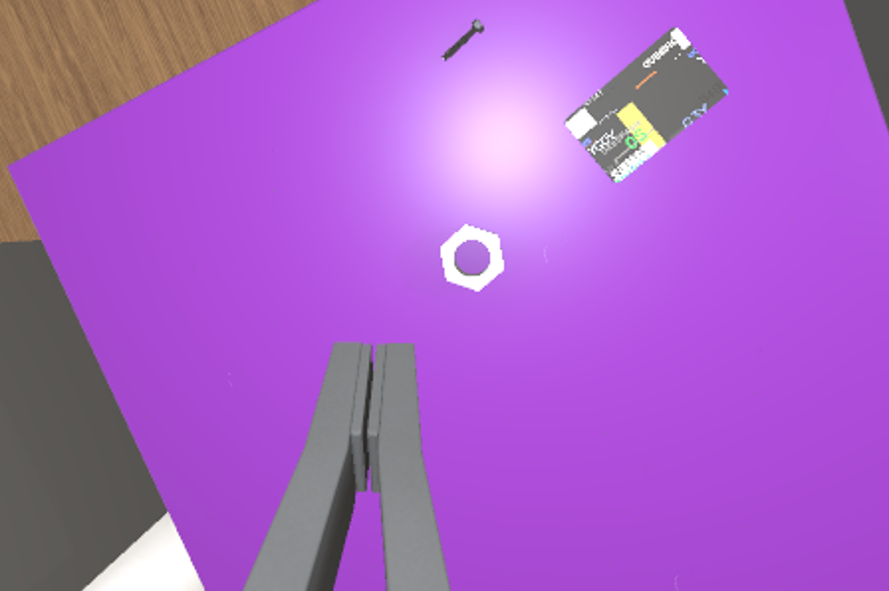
Query: Is my end effector aligned on the bolt at <465, 38> inside 2 cm?
Result: no
Query: Where does the nut at <471, 278> sit laterally compared with the fingertips?
Result: right 4.3 cm
Query: How far to the side of the end effector does the card at <645, 106> lie?
Result: right 14.9 cm
Query: Please say distance from gripper finger tip until the point at <733, 425>.
Result: about 36.2 cm
